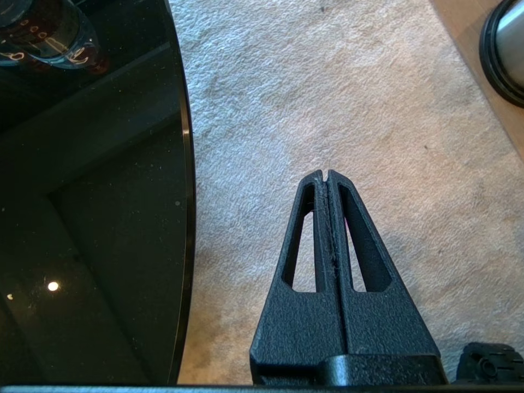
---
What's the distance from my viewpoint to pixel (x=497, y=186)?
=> 24.0 inches
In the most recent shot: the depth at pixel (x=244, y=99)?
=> 25.7 inches
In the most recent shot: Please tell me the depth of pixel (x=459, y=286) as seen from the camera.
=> 23.9 inches
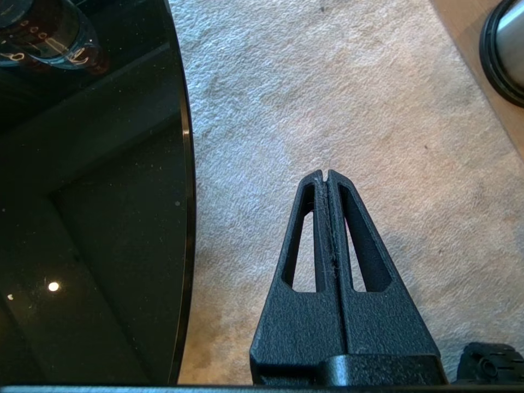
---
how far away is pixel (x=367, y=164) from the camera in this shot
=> 24.8 inches
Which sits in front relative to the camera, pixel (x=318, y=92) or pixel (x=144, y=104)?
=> Pixel (x=144, y=104)
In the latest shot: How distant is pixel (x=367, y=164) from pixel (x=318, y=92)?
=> 6.2 inches
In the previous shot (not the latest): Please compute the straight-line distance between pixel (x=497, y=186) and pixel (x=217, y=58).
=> 22.1 inches
